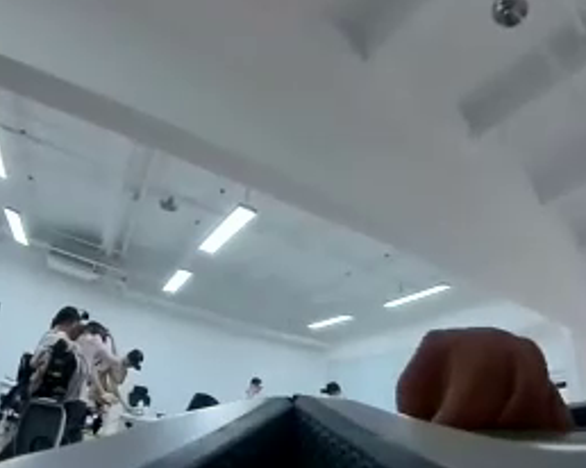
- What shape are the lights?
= The lights are long, thin rectangles.
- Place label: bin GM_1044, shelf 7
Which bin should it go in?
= Bin GM_1044
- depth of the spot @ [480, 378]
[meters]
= 0.12
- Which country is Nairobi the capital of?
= Nairobi is the capital of Kenya.
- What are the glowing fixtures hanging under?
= Ceiling
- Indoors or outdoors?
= Indoors
